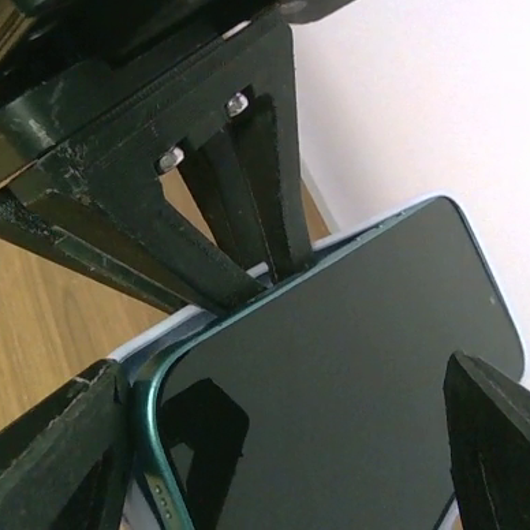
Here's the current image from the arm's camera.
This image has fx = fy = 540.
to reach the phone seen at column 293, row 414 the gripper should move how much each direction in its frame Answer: 0.1 centimetres to the right, then 1.5 centimetres down, then 0.7 centimetres forward
